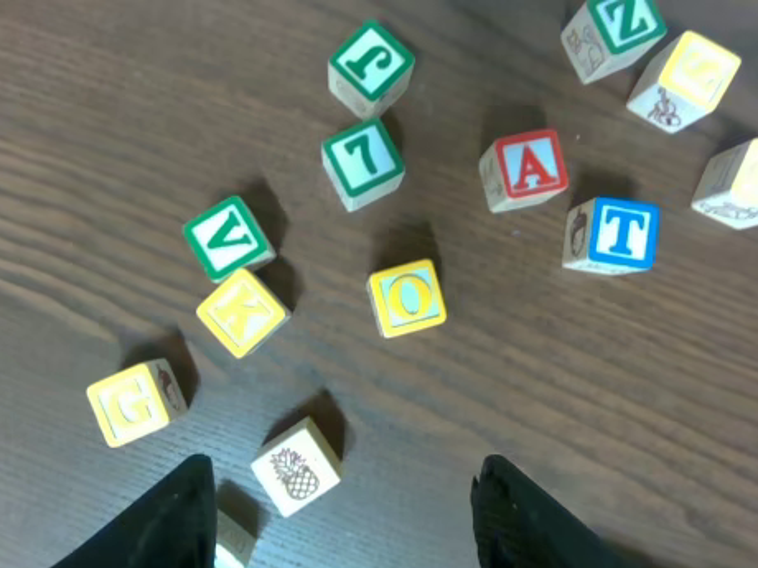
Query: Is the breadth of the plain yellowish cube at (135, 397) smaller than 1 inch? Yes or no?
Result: No.
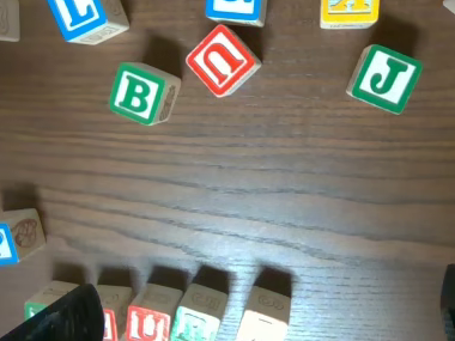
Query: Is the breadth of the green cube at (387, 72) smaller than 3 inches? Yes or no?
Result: Yes.
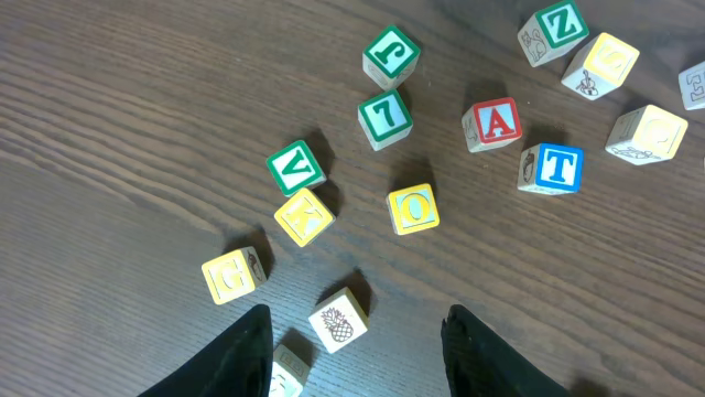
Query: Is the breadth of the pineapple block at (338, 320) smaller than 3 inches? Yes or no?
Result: Yes.
